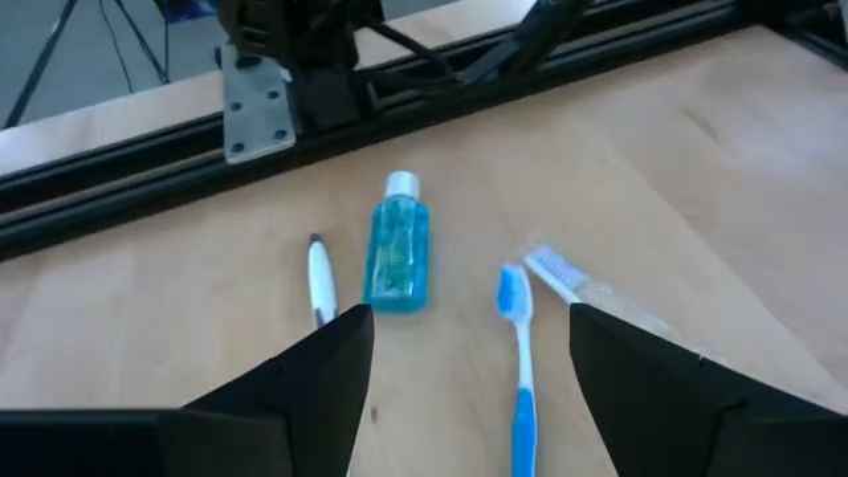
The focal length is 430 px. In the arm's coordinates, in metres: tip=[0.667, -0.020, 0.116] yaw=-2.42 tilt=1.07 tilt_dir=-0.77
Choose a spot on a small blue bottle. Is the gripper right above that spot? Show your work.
Small blue bottle: at (399, 245)
Where the gripper would land: (486, 442)
Gap right in the image ≈ -0.037 m
Gap up in the image ≈ 0.097 m
Image right, in the arm's axes = (cos(yaw), sin(yaw)) = (cos(-2.42), sin(-2.42)) = (-0.751, -0.661)
Image up, in the arm's axes = (-sin(yaw), cos(yaw)) = (0.661, -0.751)
Move = gap right × image right + gap up × image up = -0.037 × (-0.751, -0.661) + 0.097 × (0.661, -0.751) = (0.092, -0.048) m
New position = tip + move = (0.667, -0.020) + (0.092, -0.048) = (0.759, -0.068) m
Length of the move = √(0.092² + (-0.048)²) = 0.104 m
Lined up (within 0.02 m)? 0.104 ≥ 0.02, so no
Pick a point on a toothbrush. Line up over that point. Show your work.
Toothbrush: at (513, 290)
Where the gripper would land: (486, 442)
Gap right in the image ≈ 0.021 m
Gap up in the image ≈ 0.067 m
Image right, in the arm's axes = (cos(yaw), sin(yaw)) = (cos(-2.42), sin(-2.42)) = (-0.751, -0.661)
Image up, in the arm's axes = (-sin(yaw), cos(yaw)) = (0.661, -0.751)
Move = gap right × image right + gap up × image up = 0.021 × (-0.751, -0.661) + 0.067 × (0.661, -0.751) = (0.029, -0.064) m
New position = tip + move = (0.667, -0.020) + (0.029, -0.064) = (0.696, -0.084) m
Length of the move = √(0.029² + (-0.064)²) = 0.070 m
Lined up before moving (within 0.02 m)? 0.070 ≥ 0.02, so no
